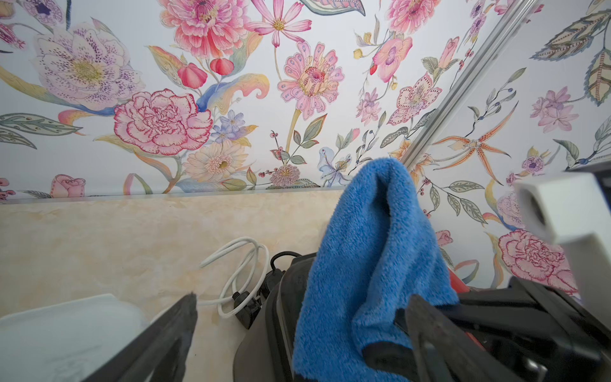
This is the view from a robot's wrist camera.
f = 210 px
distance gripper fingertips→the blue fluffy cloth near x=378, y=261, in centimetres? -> 5.9 centimetres
